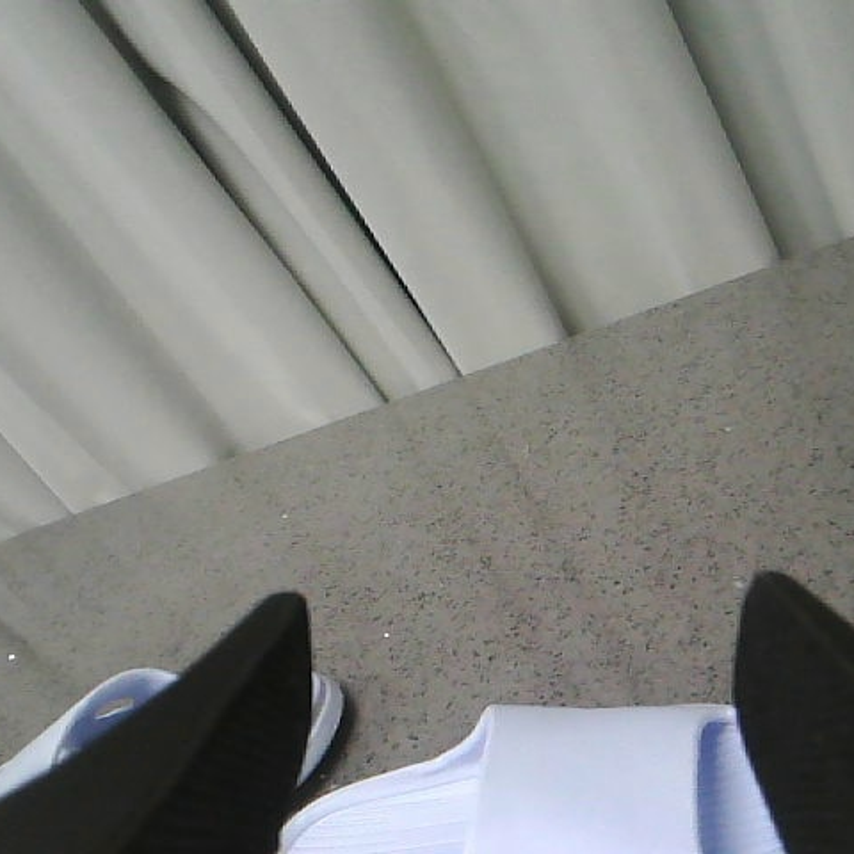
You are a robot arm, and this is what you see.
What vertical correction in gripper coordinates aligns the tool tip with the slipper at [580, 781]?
0.150 m down.
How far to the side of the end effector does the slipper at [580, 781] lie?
0.020 m to the right.
